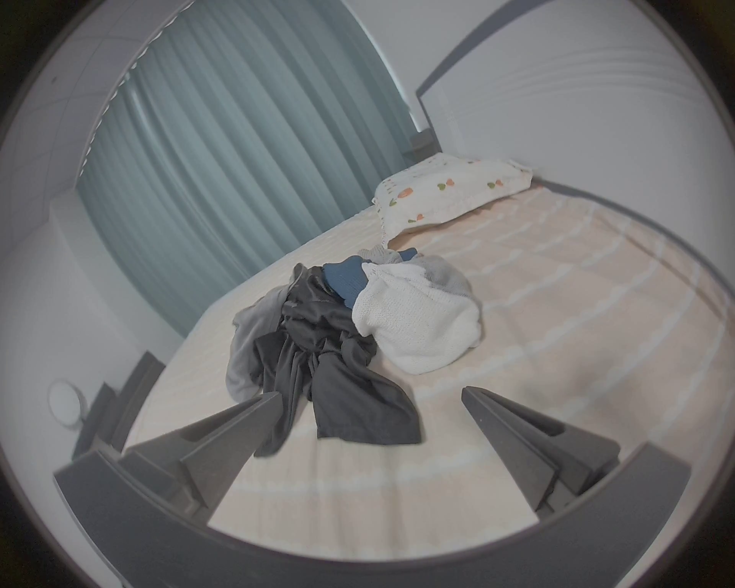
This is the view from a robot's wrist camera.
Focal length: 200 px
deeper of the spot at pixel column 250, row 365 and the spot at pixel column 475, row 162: spot at pixel column 475, row 162
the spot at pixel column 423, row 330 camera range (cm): 21.1
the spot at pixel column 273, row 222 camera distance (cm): 135.4
